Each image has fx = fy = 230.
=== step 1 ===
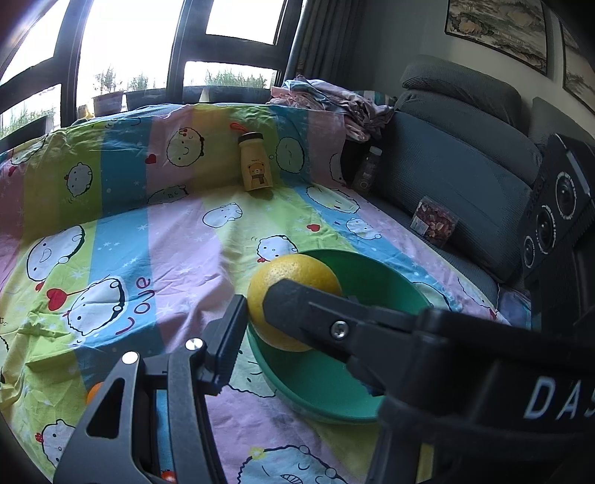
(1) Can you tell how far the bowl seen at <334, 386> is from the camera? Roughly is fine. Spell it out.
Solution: twenty-one centimetres
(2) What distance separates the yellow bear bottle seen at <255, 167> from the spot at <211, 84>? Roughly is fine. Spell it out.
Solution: ninety-seven centimetres
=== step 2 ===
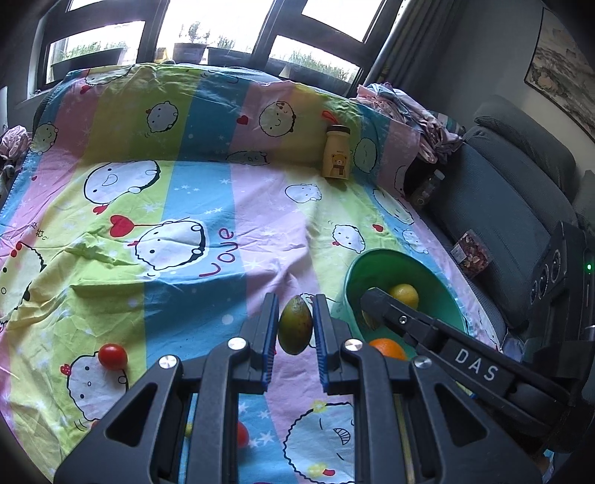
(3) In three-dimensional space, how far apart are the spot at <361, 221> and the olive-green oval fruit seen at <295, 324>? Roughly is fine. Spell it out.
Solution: forty centimetres
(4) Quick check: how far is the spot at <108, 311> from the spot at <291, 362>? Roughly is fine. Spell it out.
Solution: twenty-one centimetres
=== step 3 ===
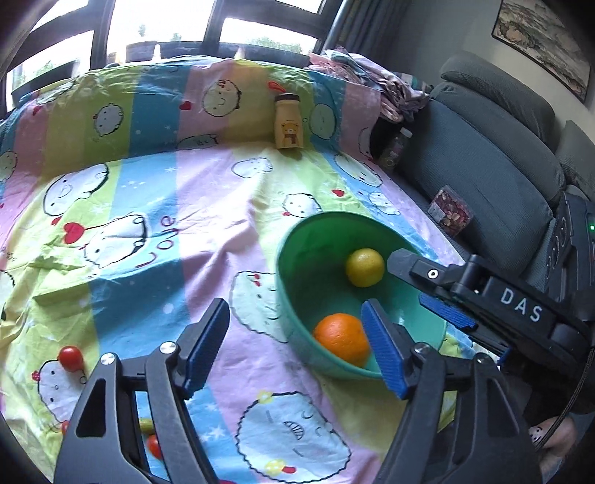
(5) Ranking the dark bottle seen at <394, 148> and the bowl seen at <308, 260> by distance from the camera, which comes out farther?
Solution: the dark bottle
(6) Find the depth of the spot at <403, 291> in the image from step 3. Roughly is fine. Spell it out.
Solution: twenty-eight centimetres
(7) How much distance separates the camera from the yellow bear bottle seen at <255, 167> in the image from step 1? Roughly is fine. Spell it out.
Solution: forty-nine centimetres
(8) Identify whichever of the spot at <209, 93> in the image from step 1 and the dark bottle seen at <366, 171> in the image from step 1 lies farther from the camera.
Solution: the spot at <209, 93> in the image from step 1
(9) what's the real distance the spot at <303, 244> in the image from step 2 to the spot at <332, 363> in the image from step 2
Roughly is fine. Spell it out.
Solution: twenty-six centimetres
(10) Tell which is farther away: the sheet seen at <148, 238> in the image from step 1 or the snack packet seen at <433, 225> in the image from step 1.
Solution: the snack packet
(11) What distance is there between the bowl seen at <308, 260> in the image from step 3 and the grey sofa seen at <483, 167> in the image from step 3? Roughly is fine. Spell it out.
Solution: sixty-seven centimetres
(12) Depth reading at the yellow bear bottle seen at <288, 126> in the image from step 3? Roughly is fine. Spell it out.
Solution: forty-seven centimetres
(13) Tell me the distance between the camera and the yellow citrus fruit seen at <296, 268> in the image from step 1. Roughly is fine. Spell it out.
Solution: eleven centimetres
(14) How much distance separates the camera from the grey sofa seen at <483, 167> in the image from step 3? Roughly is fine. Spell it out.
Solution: fifty-one centimetres
